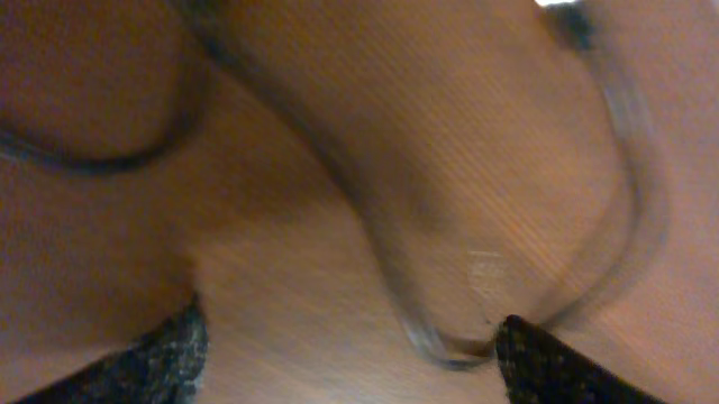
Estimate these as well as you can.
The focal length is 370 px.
(1) is pixel (x=179, y=139) behind pixel (x=638, y=358) depth-wise
Solution: nope
(2) Pixel (x=428, y=228) and pixel (x=356, y=213): distance?
Solution: They're about 2.5 cm apart.
(3) From the camera, how far is pixel (x=371, y=348)?
Solution: Close to 11.5 cm.
(4) Pixel (x=356, y=213) — depth?
Solution: I'd say 11.3 cm.
(5) Guess how far pixel (x=428, y=228) is from the lens.
Solution: It's about 11.9 cm away.
